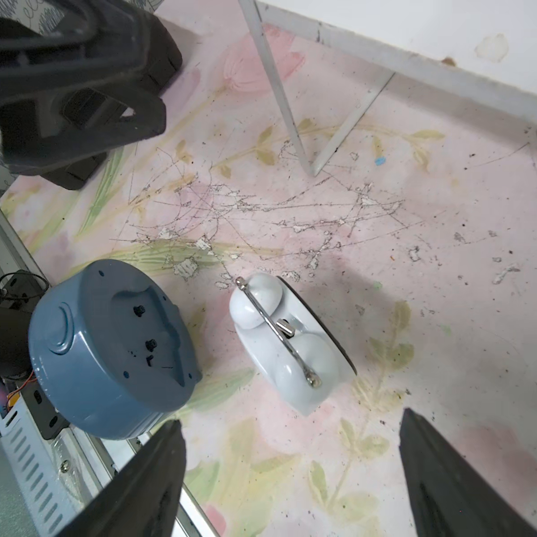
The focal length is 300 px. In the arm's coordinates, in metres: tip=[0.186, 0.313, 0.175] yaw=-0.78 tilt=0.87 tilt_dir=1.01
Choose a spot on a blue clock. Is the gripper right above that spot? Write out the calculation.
Blue clock: pixel (111, 347)
Where the gripper would land: (342, 408)
Gap right in the image ≈ -0.131 m
Gap up in the image ≈ 0.035 m
Image right, in the arm's axes = (cos(yaw), sin(yaw)) = (cos(-0.78), sin(-0.78)) = (0.711, -0.703)
Image up, in the arm's axes = (-sin(yaw), cos(yaw)) = (0.703, 0.711)
Move = gap right × image right + gap up × image up = -0.131 × (0.711, -0.703) + 0.035 × (0.703, 0.711) = (-0.069, 0.117) m
Target = tip + move = (0.186, 0.313) + (-0.069, 0.117) = (0.117, 0.430) m
Length of the move = √((-0.069)² + 0.117²) = 0.136 m
Lined up (within 0.02 m)? 0.136 ≥ 0.02, so no
